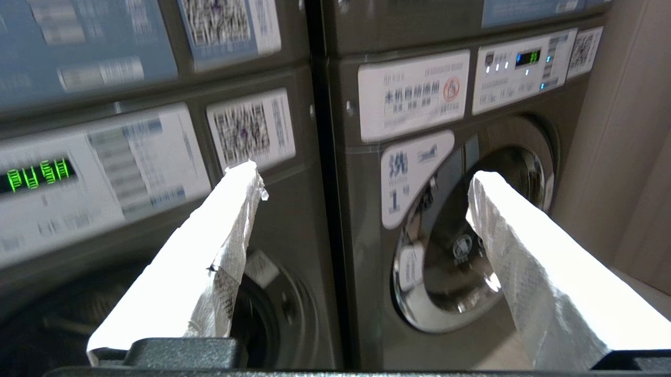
Question: Which of these is closer to the viewer: pixel column 68, row 357 or pixel column 563, row 223?
Answer: Pixel column 68, row 357.

Question: How long would a straight line from pixel column 563, row 223 to pixel column 611, row 260 be? In centimeters, please.
Answer: 53.0 cm.

Question: how far away is pixel column 502, row 337 from the camera in this shot
In centimeters, please.
Answer: 110.0 cm.

Question: How far does pixel column 611, row 260 lie from the point of view of this shot? In centimeters, please.
Answer: 132.1 cm.

Question: Could you tell me how far apart pixel column 502, row 337 and pixel column 68, row 357 really are? In centimeters, please.
Answer: 114.0 cm.

